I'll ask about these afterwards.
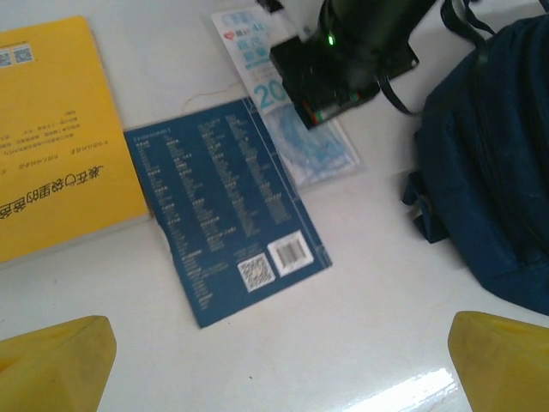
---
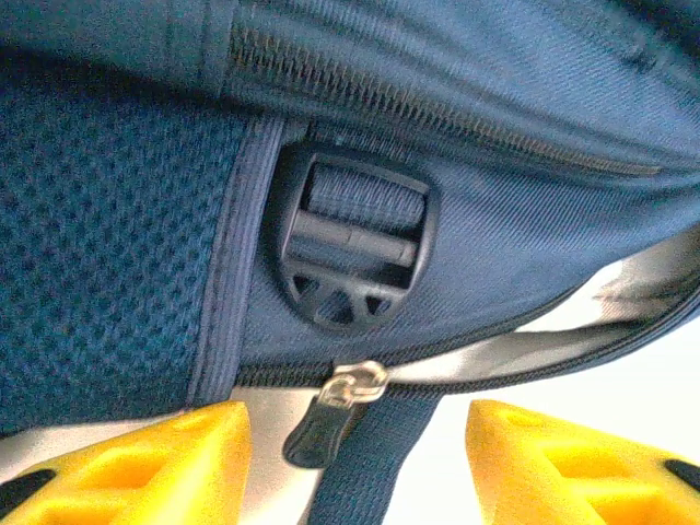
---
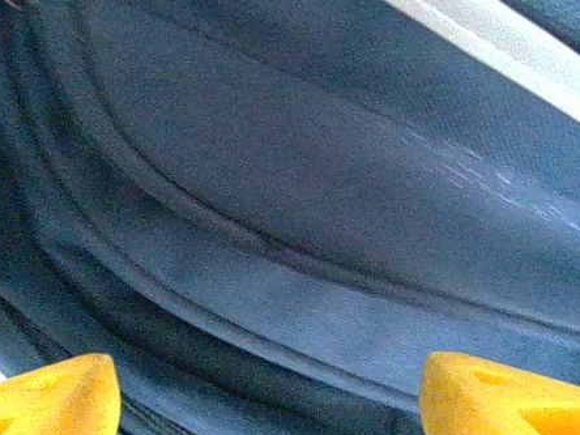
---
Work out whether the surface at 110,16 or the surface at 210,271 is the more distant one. the surface at 210,271
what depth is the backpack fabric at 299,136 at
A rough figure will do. 112 millimeters
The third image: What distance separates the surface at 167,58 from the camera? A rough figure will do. 108 millimeters
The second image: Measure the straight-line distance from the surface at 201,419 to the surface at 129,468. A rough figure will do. 14 millimeters
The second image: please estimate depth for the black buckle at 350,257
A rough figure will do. 97 millimeters
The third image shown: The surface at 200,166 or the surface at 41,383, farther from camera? the surface at 200,166
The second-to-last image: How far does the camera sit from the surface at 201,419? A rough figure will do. 81 millimeters
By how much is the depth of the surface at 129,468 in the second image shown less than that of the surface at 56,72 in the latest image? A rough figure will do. 40 millimeters
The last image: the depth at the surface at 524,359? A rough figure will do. 139 millimeters
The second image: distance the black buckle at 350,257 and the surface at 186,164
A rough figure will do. 39 millimeters
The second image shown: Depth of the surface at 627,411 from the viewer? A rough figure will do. 172 millimeters
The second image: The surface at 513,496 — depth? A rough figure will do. 68 millimeters
